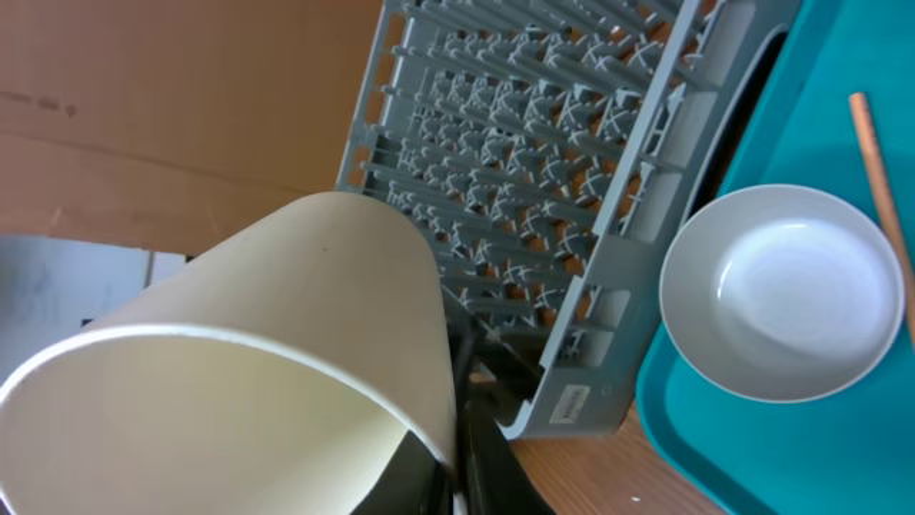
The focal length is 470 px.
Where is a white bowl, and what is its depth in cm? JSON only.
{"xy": [782, 293], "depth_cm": 28.5}
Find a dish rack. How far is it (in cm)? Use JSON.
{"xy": [545, 106], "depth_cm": 45.9}
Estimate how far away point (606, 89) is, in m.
0.401
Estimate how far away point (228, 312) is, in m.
0.071
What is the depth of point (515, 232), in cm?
47.3
